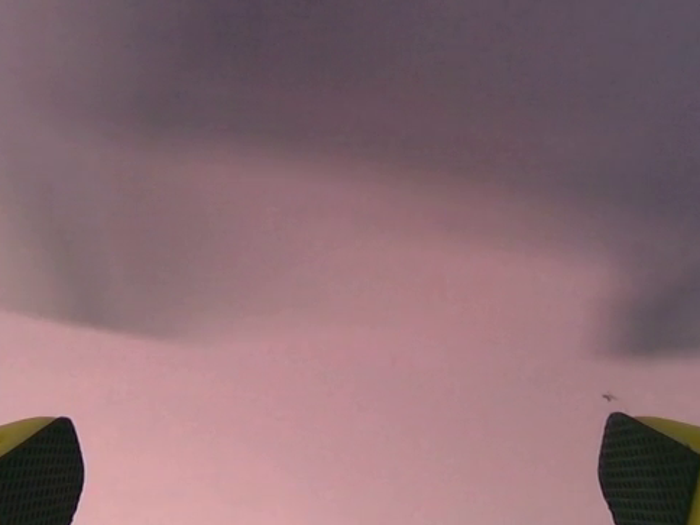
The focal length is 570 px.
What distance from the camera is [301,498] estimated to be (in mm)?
131

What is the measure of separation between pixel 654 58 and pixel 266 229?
0.067m

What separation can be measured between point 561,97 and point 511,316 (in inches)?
1.58

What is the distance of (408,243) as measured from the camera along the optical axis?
3.92 inches

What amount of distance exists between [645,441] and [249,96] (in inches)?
3.09

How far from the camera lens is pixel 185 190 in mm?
96

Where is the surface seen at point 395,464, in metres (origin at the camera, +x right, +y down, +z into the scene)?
(0.010, 0.044, 0.125)

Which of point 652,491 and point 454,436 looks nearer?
point 652,491

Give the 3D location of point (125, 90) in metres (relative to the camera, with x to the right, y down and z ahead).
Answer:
(-0.036, -0.028, 0.088)

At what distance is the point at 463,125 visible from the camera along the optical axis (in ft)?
0.293

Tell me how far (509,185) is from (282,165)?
3.8 cm

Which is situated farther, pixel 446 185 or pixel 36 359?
pixel 36 359

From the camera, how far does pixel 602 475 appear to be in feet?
0.320

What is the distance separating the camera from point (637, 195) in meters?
0.094

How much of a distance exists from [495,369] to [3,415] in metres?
0.105

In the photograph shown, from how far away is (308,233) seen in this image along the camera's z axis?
0.099 metres

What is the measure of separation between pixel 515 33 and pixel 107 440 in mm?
115

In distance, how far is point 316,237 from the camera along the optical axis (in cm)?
10.0

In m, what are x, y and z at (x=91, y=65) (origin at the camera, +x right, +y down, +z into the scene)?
(-0.041, -0.031, 0.086)

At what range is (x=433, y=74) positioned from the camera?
0.086 m

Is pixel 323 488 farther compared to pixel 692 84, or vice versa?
pixel 323 488
